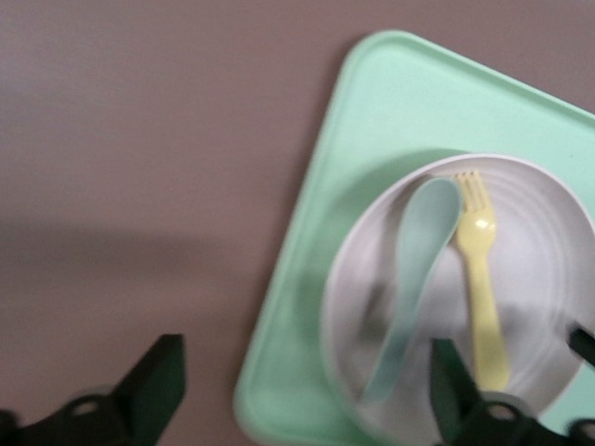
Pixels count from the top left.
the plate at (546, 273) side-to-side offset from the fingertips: 5.9 inches right
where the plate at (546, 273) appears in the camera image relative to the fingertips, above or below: above
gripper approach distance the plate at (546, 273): 5.6 inches
